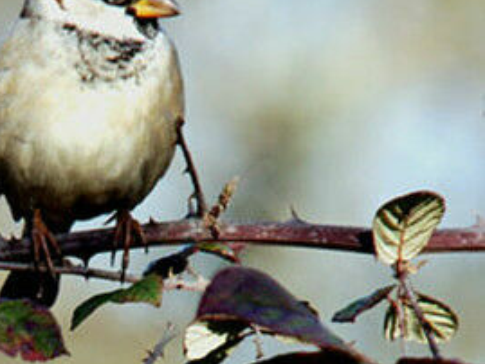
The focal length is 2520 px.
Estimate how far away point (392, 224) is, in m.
0.933
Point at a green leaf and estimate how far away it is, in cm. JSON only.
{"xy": [262, 307], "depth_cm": 80.0}
